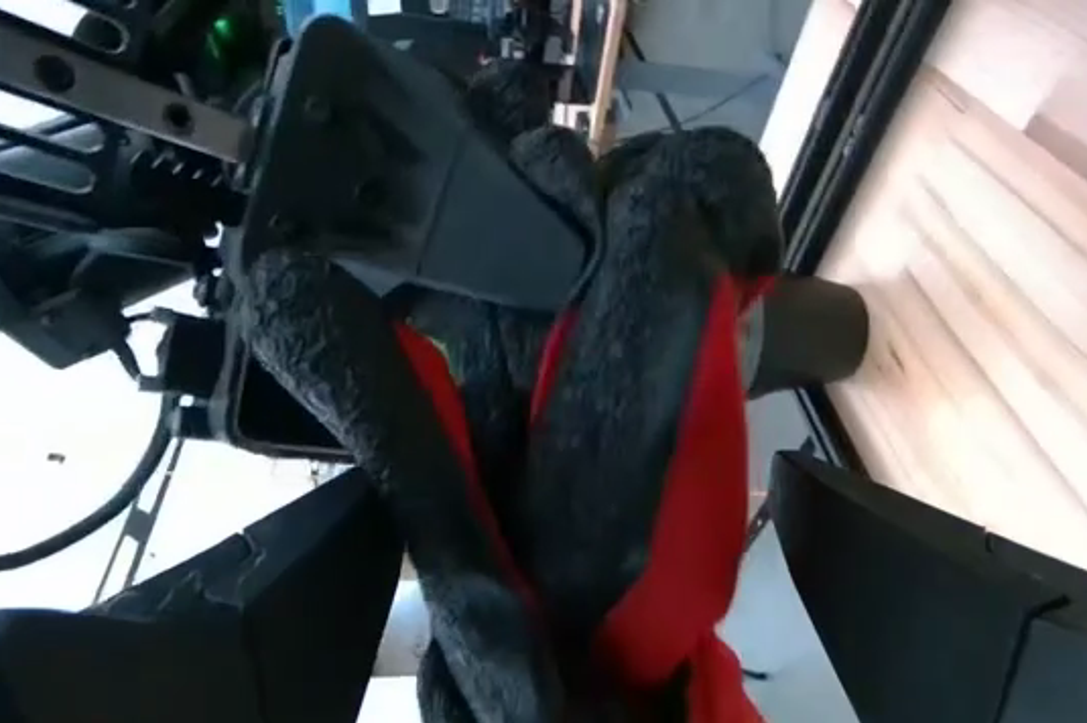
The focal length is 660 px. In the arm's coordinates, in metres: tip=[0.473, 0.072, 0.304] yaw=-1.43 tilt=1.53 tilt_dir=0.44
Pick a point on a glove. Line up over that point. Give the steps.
Glove: pixel (634, 407)
Spot straight below the gripper: right of the image
Error right in the image ~ 0.024 m, after correcting for the viewing angle (in raw pixels, the point is left of the landing spot)
Error up in the image ~ -0.008 m
Image right, in the arm's axes = (cos(yaw), sin(yaw)) = (cos(-1.43), sin(-1.43)) = (0.140, -0.990)
Image up, in the arm's axes = (-sin(yaw), cos(yaw)) = (0.990, 0.140)
Move = error right * image right + error up * image up = 0.024 * (0.140, -0.990) + (-0.008) * (0.990, 0.140) = (-0.005, -0.025) m
Target = tip + move = (0.473, 0.072) + (-0.005, -0.025) = (0.468, 0.047) m
Length of the move = sqrt((-0.005)**2 + (-0.025)**2) = 0.025 m
Already lined up (within 0.02 m)? 0.025 >= 0.02, so no
